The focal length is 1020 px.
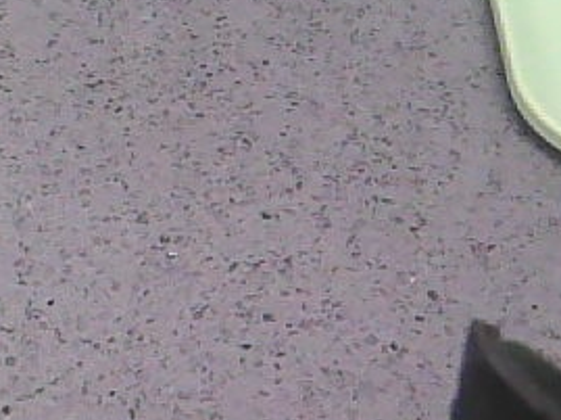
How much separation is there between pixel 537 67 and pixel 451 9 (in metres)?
0.037

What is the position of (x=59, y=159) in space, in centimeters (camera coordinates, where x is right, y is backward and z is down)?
(-6.6, -30.3, -1.5)

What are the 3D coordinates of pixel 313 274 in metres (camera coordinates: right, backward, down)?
(0.009, -0.294, 0.018)

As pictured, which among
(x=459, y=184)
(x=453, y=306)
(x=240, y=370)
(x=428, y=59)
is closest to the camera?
(x=240, y=370)

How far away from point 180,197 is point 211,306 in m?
0.037

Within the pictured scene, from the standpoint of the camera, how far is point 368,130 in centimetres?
32.5

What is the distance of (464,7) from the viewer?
362 mm

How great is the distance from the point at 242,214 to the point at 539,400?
206mm

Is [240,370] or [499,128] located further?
[499,128]

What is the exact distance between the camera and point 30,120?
0.310 meters

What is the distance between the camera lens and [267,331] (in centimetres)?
28.2

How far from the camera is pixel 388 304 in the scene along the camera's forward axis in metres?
0.292

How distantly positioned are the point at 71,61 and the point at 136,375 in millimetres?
111

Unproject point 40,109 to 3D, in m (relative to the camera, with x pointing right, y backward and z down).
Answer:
(-0.074, -0.313, -0.031)

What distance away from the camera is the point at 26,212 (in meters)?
0.292

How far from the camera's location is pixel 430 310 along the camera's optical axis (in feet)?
0.960

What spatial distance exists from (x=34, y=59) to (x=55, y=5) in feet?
0.083

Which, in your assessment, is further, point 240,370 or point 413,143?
point 413,143

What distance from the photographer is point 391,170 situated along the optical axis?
318 mm

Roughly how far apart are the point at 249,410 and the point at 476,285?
0.078m

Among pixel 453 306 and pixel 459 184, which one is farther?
pixel 459 184

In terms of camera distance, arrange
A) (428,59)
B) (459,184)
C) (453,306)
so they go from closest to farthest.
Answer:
(453,306) → (459,184) → (428,59)

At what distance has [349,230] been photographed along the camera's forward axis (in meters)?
0.303
